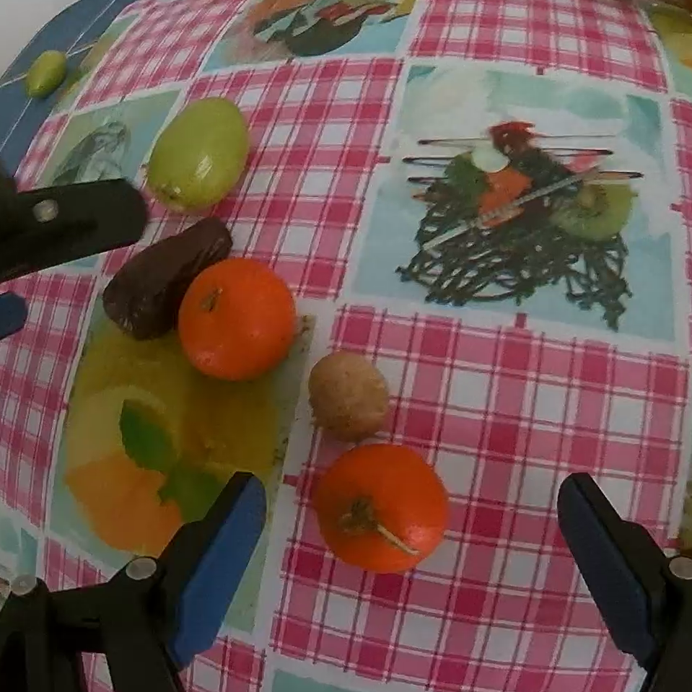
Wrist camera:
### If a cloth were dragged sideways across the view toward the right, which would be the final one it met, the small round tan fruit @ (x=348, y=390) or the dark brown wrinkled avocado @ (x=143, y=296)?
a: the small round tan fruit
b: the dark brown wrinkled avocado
a

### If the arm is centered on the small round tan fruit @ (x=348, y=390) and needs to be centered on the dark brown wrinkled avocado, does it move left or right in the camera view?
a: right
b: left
b

